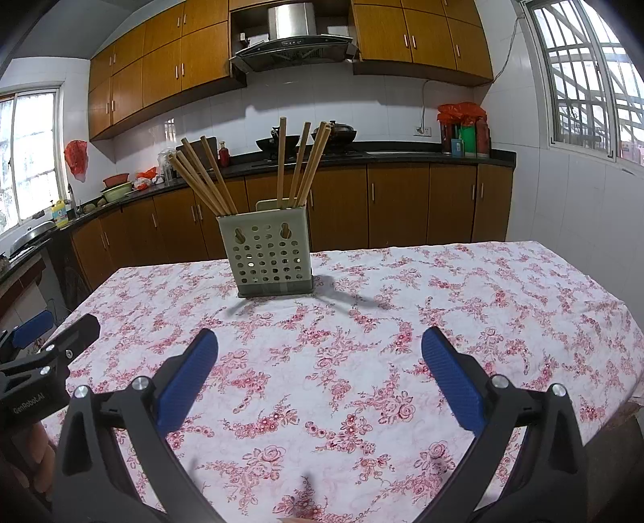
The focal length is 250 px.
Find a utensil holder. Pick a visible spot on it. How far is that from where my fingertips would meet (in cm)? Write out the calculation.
Where the fingertips would meet: at (322, 330), depth ≈ 12.9 cm
Utensil holder: at (265, 242), depth ≈ 36.3 cm
Forward = object depth − fingertip depth = 36.3 − 12.9 = 23.4 cm
Right of the fingertips ≈ -8.4 cm
Down from the fingertips ≈ -6.7 cm
Total distance = √(forward² + right² + down²) = √(23.4² + (-8.4)² + (-6.7)²) = 25.7 cm
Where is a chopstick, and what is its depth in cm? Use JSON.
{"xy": [211, 188], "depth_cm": 30.8}
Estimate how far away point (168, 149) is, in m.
1.810
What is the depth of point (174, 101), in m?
1.477
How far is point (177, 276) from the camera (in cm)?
49.5
